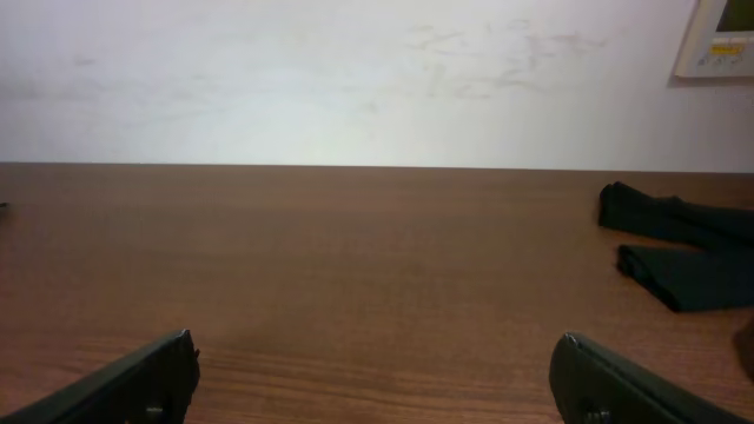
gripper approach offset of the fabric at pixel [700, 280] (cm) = 22.6
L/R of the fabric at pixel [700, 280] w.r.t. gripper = right
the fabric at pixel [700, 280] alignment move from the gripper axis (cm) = right by 30.5 / down by 13.6
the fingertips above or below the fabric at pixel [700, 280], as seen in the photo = below
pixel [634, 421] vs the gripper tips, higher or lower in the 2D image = lower
